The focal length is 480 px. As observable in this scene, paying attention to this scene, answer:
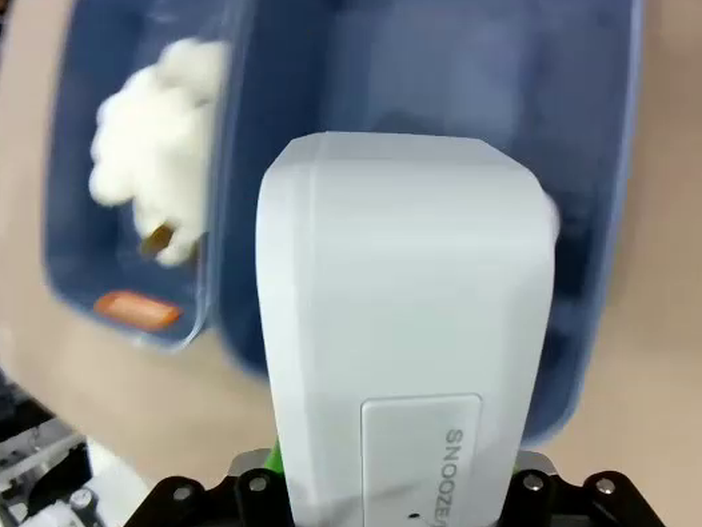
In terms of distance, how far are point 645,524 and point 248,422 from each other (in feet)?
1.174

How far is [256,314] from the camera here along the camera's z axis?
29.6 centimetres

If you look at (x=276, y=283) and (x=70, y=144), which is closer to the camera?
(x=276, y=283)

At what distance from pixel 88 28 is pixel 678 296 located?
1.579 feet

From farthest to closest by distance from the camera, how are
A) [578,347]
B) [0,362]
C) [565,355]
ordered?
[0,362], [565,355], [578,347]

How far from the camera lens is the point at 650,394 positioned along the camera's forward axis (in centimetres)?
25.1

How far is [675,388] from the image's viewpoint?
243 millimetres

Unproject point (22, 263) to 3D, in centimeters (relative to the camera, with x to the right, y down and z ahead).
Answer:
(-45.1, -0.7, 55.6)

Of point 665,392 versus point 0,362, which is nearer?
point 665,392

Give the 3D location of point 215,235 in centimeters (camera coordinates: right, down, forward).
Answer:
(-7.4, -1.6, 25.8)

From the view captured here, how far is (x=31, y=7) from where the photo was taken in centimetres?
51.7

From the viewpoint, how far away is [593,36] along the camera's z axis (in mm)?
240

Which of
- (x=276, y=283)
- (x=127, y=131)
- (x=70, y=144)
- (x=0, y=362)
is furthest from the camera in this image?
(x=0, y=362)

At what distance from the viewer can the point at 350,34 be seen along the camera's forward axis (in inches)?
12.02

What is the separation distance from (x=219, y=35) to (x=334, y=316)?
0.363 m

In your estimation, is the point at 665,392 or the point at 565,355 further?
the point at 665,392

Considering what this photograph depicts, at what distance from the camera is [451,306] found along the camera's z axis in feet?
0.235

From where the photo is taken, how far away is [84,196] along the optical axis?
378mm

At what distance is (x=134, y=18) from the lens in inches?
14.67

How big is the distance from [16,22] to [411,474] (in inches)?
31.68

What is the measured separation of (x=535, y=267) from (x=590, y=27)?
24.8 cm

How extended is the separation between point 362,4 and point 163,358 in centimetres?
35.2

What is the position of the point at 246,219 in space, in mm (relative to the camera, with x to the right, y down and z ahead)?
(-61, -26, 275)
